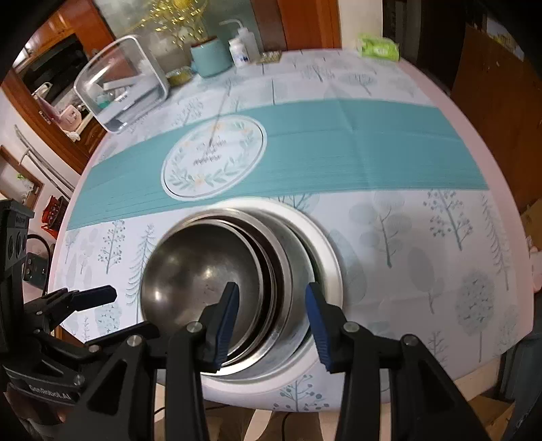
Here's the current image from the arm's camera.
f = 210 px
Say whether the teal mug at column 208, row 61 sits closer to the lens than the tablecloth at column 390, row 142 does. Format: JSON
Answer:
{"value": false}
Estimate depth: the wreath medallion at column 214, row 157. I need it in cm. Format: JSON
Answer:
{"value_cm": 31.9}
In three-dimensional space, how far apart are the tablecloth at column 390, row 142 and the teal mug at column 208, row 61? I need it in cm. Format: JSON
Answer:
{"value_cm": 56.5}
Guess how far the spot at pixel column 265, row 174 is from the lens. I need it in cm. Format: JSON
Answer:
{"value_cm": 28.3}
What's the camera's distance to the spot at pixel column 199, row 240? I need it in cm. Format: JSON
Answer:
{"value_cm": 16.0}
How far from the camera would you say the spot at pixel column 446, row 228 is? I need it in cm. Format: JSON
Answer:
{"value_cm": 19.8}
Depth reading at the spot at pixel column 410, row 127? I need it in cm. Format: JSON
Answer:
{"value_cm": 27.3}
